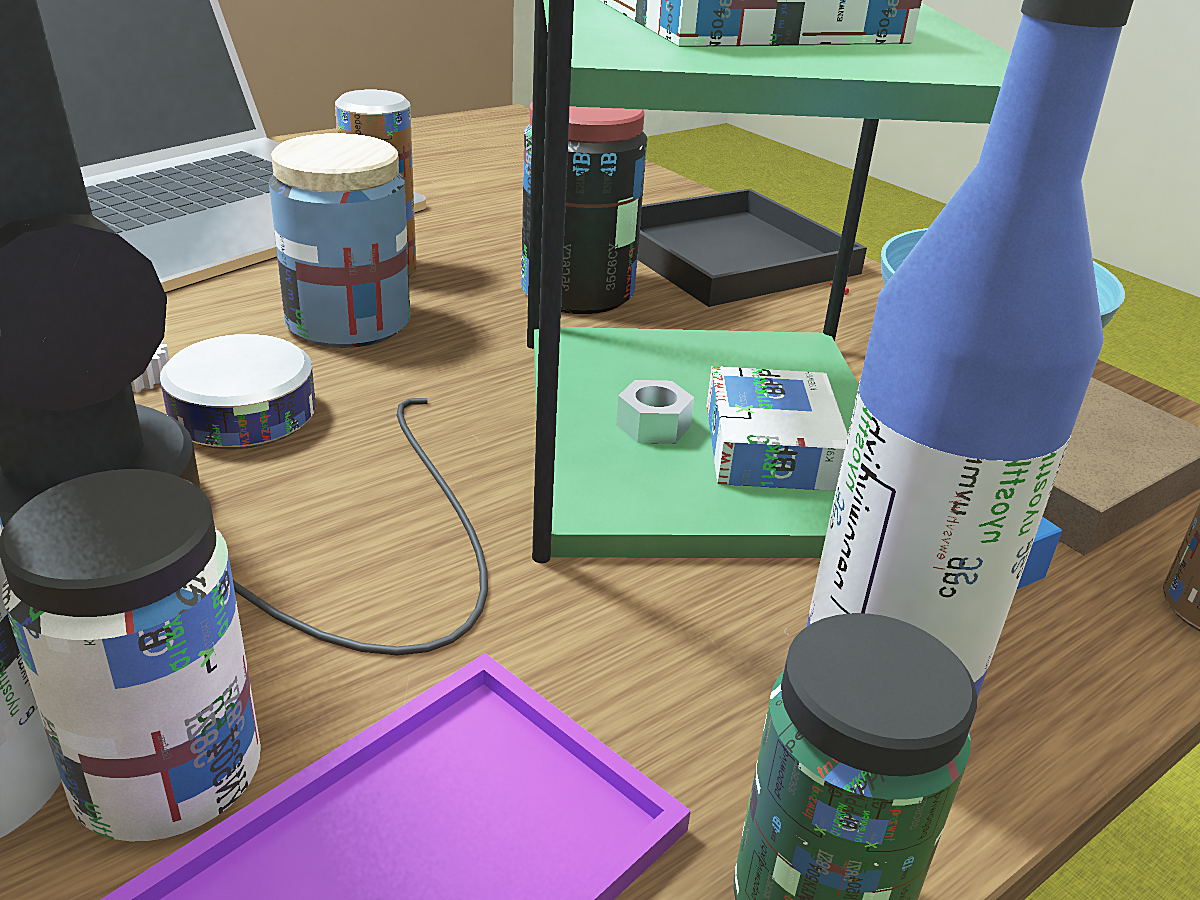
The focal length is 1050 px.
how far away is the bottle @ (979, 359) from the can @ (239, 390)
A) 11.5 centimeters B) 41.1 centimeters C) 6.0 centimeters D) 21.7 centimeters

B)

If you measured from the camera, how much farther would the box @ (775, 428) be than the bottle @ (979, 359)?
A) 23.5 centimeters B) 7.9 centimeters C) 13.6 centimeters

A)

Say how far point (1129, 422) is from the box @ (775, 428).
A) 22.9 centimeters B) 16.3 centimeters C) 45.0 centimeters D) 32.1 centimeters

A)

How much larger is the depth of point (414, 162) than that of point (1129, 422)?
A) 62.5 centimeters B) 42.7 centimeters

B)

Tell me the distance between point (414, 162) and point (255, 818).
A) 26.3 centimeters B) 45.9 centimeters C) 79.9 centimeters

C)

